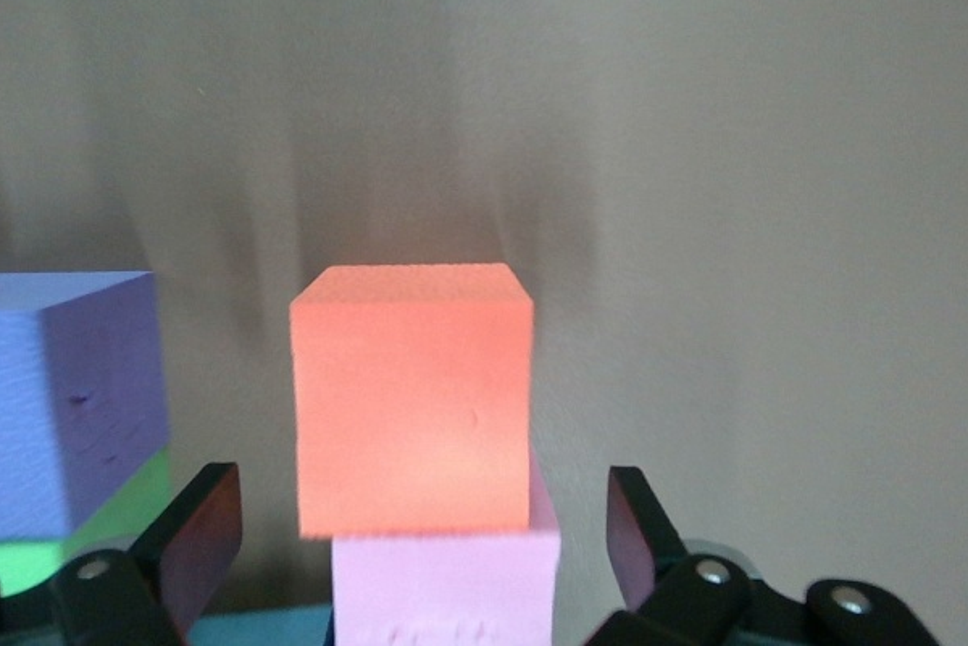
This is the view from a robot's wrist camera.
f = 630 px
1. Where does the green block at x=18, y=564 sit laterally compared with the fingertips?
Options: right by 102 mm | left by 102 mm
left by 102 mm
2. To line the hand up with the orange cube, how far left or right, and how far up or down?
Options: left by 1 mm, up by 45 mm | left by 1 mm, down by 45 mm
left by 1 mm, up by 45 mm
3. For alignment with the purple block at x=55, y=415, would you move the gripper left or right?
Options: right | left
left
